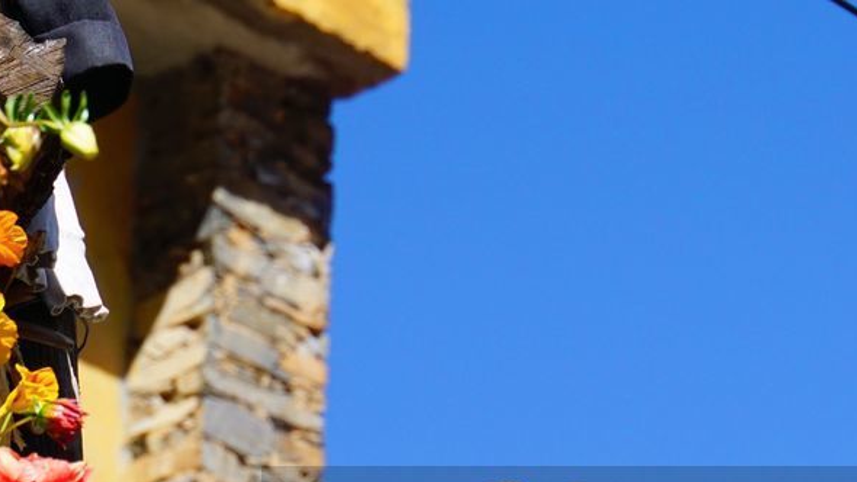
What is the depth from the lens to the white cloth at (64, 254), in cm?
414.8
